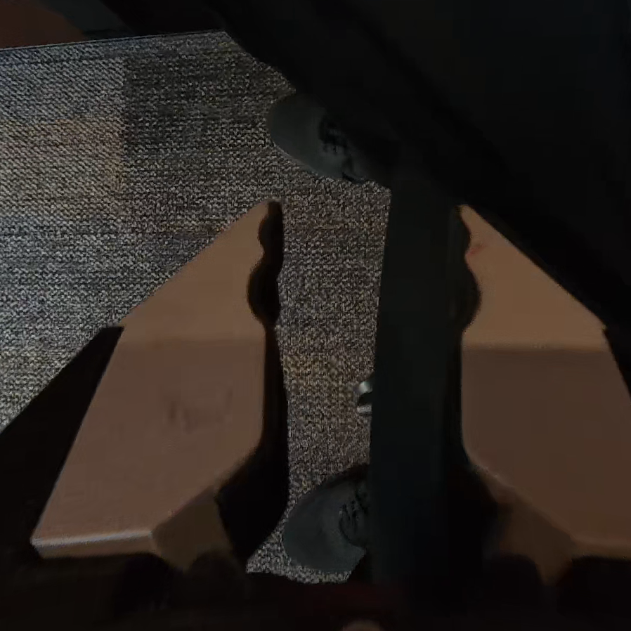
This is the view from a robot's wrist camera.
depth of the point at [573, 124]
0.127 meters.
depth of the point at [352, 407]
0.720 meters.
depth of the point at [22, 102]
0.836 meters.
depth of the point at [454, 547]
0.110 meters.
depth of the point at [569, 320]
0.091 meters.
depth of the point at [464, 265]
0.105 meters.
